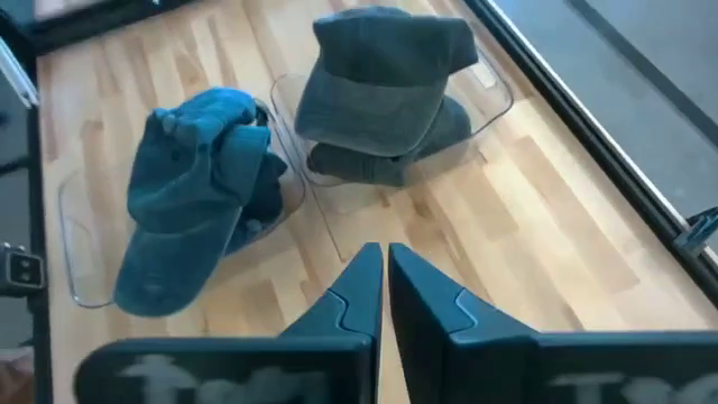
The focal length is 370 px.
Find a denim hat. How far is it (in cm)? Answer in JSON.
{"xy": [203, 158], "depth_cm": 31.1}
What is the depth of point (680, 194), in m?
1.296
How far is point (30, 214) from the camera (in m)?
0.513
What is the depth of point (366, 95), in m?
0.361
